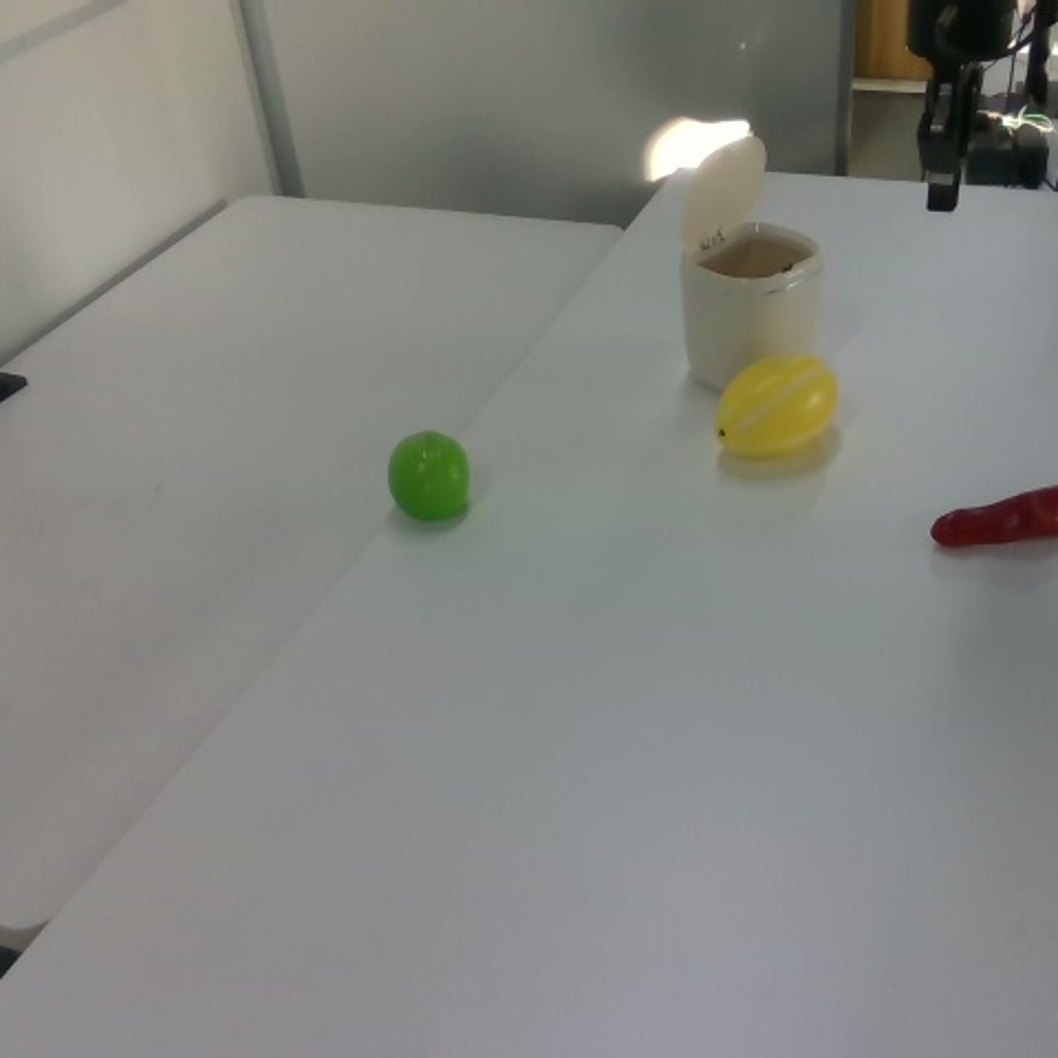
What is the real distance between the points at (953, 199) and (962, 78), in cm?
11.0
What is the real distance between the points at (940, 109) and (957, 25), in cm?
5.8
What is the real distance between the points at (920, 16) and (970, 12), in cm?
3.7
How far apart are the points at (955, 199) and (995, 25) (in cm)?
14.5
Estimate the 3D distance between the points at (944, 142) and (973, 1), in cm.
9.6
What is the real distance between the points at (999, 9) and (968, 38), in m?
0.027
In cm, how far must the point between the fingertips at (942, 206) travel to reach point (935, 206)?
1.3
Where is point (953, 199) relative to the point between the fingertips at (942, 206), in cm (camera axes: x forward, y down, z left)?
-1.4, -0.2, -0.5
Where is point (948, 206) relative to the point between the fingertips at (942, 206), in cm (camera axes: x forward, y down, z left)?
-1.5, 0.4, -0.1
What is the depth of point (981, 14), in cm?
93.6
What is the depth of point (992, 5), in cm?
93.4
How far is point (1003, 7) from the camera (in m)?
0.942
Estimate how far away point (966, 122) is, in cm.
100.1
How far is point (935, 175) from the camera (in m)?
1.040
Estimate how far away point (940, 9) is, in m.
0.940
